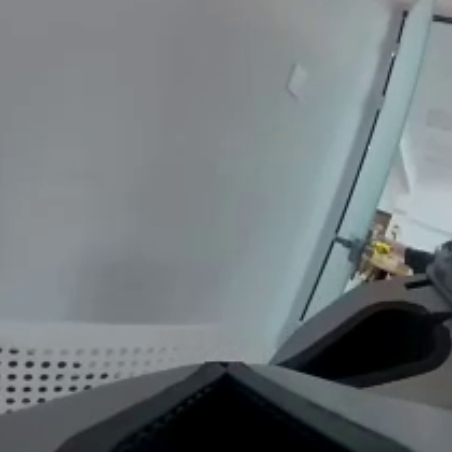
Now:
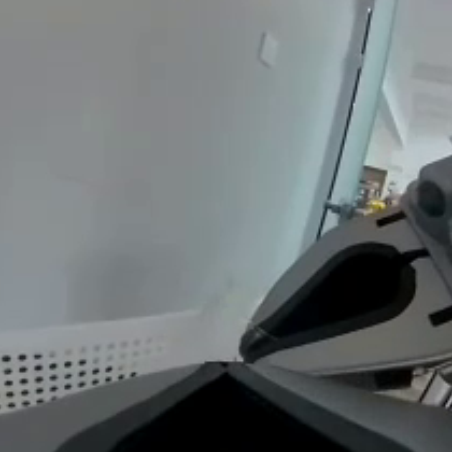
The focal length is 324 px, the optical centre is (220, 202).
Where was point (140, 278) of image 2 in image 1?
[145, 291]
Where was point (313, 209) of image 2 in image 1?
[320, 241]
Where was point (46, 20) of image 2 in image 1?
[93, 20]
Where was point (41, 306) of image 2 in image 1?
[43, 305]
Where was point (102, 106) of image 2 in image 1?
[134, 113]
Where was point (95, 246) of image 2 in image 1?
[106, 252]
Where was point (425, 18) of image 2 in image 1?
[445, 68]
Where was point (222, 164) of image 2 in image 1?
[239, 187]
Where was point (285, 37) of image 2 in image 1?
[312, 71]
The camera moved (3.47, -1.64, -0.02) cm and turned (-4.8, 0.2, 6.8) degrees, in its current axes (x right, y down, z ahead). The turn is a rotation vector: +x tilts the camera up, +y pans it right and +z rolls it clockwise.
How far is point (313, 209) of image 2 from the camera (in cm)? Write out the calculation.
Same point in image 1: (320, 241)
Lens distortion: small
Without the rotation = (320, 241) rotated by (4.8, -0.2, -6.8) degrees = (321, 202)
Parallax in x = 321 − 313 = 8 px, too small to triangulate
Estimated depth ≈ 163.8 cm
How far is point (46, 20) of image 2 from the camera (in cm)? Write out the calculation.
Same point in image 1: (93, 20)
Lens distortion: too large to triangulate
Estimated depth ≈ 44.2 cm
